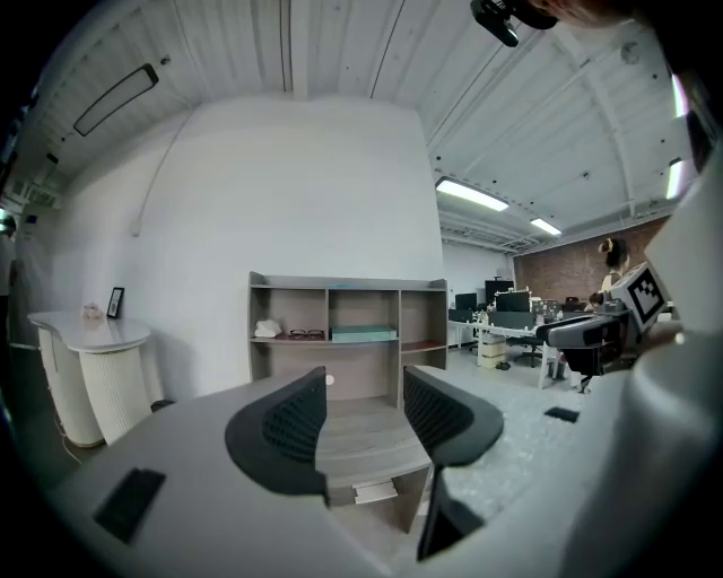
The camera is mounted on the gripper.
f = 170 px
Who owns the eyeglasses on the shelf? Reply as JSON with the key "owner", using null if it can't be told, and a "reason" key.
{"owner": null, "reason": "The photo does not show who the eyeglasses belong to."}
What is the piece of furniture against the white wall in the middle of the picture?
It is a grey desk with a hutch of open shelves.
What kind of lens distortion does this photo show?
Fisheye, wide-angle distortion
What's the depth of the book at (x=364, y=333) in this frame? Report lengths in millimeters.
Around 631mm.
